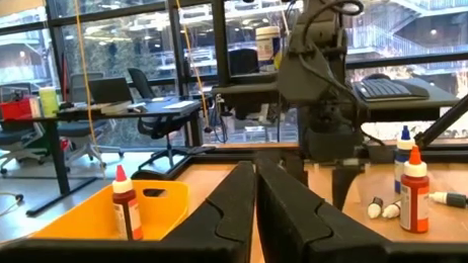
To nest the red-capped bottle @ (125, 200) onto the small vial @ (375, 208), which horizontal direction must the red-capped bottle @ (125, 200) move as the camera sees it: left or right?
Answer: right
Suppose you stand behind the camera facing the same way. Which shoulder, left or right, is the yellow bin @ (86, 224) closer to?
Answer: left
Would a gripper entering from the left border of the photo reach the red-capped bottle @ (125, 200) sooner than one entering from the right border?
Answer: yes
